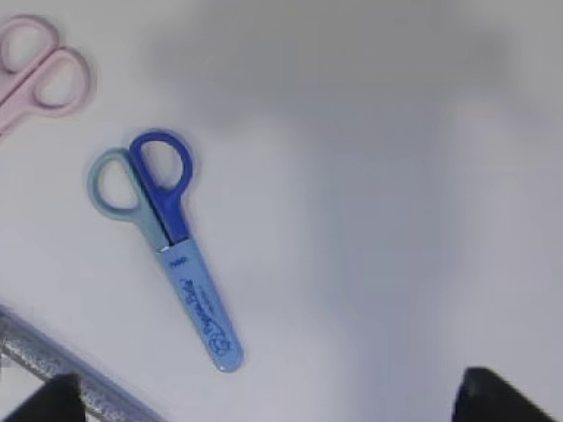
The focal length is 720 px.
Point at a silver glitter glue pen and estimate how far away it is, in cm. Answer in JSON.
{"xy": [6, 333], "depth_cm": 35.1}
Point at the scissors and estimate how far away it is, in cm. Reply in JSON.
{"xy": [9, 99], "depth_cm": 35.3}
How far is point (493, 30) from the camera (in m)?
0.349
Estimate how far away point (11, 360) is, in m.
0.360
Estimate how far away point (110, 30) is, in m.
0.355
